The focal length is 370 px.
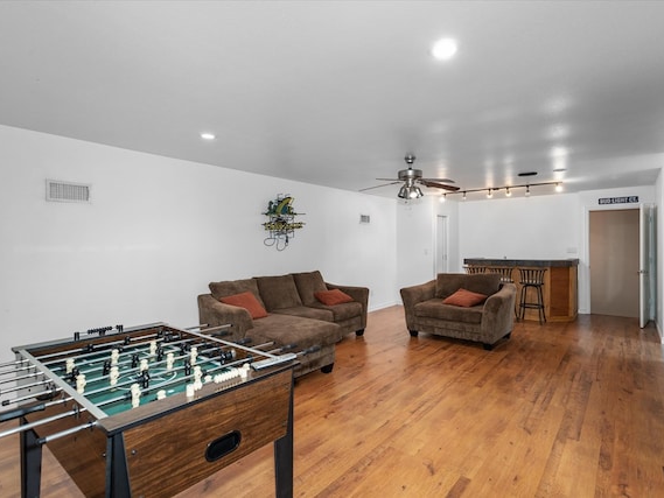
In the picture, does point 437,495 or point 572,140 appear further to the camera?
point 572,140

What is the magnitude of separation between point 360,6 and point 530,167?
3959 mm

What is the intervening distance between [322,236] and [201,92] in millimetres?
3893

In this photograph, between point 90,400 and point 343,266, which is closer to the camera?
point 90,400

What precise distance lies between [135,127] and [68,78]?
0.92 m

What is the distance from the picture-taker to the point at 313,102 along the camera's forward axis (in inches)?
101

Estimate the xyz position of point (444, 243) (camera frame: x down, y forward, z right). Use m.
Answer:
(-0.13, 8.15, 2.53)

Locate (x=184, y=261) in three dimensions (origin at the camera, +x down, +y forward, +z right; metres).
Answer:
(0.15, 4.36, -1.71)

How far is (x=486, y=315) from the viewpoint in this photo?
4370 mm

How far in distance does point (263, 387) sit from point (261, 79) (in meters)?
1.74

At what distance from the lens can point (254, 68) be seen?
2.08m

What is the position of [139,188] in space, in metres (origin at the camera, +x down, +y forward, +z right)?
(-0.64, 3.98, -2.03)

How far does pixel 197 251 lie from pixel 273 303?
118cm

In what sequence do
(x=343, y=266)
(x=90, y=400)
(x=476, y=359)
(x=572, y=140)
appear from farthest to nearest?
(x=343, y=266) → (x=476, y=359) → (x=572, y=140) → (x=90, y=400)

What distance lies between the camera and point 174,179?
4.29 m

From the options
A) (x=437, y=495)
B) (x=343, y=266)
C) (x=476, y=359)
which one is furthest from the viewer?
(x=343, y=266)

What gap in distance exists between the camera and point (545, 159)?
4.18 metres

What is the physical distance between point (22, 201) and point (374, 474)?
139 inches

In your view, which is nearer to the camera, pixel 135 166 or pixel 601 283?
pixel 135 166

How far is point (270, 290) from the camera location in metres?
4.97

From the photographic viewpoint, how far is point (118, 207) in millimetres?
3811

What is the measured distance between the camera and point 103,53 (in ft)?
6.39

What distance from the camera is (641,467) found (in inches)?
82.2
